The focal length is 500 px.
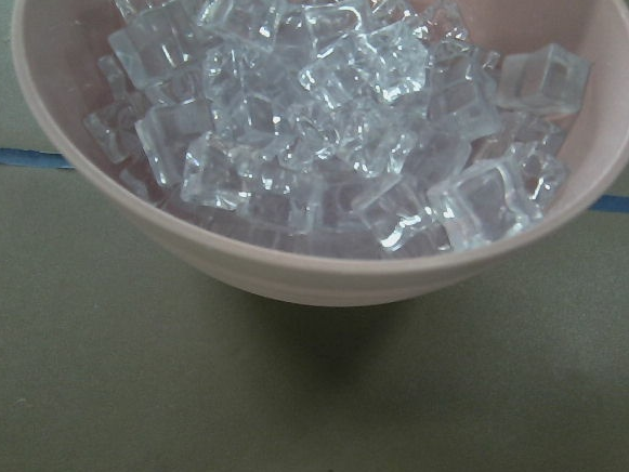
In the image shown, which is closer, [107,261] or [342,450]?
[342,450]

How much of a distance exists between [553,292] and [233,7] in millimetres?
187

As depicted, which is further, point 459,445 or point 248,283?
point 459,445

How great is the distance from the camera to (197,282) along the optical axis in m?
0.217

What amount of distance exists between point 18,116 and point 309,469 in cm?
21.8

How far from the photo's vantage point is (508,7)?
0.222 metres

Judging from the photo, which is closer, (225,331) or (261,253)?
(261,253)

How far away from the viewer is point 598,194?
13.5cm

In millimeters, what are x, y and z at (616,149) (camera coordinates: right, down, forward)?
(90, -26, 150)

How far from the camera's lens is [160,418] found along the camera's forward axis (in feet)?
0.617

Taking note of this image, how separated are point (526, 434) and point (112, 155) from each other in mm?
186

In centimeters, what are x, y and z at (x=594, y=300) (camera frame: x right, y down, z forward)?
(12.7, 2.9, 22.6)

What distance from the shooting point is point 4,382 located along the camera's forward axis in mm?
191

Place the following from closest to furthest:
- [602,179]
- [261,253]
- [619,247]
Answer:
[261,253], [602,179], [619,247]

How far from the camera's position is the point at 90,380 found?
19.3 centimetres

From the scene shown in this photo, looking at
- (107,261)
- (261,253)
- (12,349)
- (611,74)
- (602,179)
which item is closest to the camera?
(261,253)

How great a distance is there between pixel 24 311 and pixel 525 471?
0.679 ft

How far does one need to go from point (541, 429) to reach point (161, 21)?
215 millimetres

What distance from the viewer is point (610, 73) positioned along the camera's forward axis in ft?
0.574

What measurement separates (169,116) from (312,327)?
0.327 ft

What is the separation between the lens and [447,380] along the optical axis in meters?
0.203

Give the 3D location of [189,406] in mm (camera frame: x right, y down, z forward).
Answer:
(-47, 65, 191)

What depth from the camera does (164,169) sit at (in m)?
0.175
